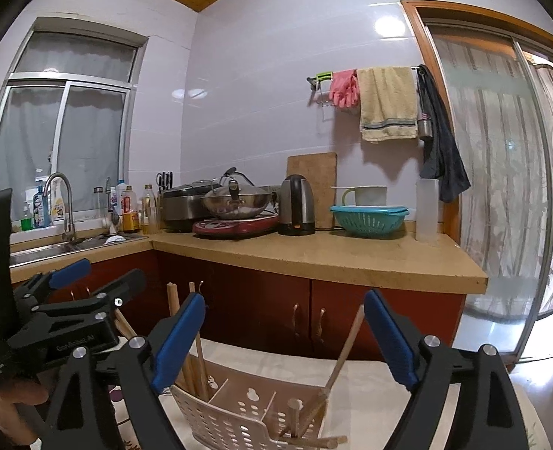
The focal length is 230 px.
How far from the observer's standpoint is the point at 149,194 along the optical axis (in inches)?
43.89

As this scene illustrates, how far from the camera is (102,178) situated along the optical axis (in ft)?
4.172

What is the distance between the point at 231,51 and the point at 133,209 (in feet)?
4.170

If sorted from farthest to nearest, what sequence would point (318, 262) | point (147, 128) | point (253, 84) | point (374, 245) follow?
point (147, 128)
point (253, 84)
point (374, 245)
point (318, 262)

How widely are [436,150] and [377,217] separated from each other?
0.388m

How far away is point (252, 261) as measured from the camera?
600 millimetres

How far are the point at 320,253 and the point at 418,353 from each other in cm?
52.7

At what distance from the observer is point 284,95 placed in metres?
1.122

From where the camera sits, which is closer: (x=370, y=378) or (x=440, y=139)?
(x=370, y=378)

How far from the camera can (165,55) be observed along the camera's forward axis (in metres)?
1.335

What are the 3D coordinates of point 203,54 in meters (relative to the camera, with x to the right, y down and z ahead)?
(-0.611, -1.406, 1.438)

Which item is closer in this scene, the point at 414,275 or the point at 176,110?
the point at 414,275

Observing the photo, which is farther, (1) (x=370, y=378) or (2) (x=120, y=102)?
(2) (x=120, y=102)

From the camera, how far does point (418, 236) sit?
67.7 centimetres

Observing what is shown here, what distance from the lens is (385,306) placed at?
98 millimetres

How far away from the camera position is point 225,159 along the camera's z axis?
4.526 ft

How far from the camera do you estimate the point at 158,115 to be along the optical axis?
1.420m

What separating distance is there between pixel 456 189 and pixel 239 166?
1.141 m

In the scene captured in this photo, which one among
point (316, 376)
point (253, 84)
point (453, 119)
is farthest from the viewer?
point (253, 84)

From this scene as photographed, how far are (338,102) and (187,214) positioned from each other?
2.804 feet

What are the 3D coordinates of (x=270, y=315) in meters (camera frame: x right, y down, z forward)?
(-0.017, 0.253, 0.610)

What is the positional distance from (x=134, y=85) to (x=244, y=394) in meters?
1.900

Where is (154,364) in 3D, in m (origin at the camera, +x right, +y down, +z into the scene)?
(-0.047, 0.052, 0.066)
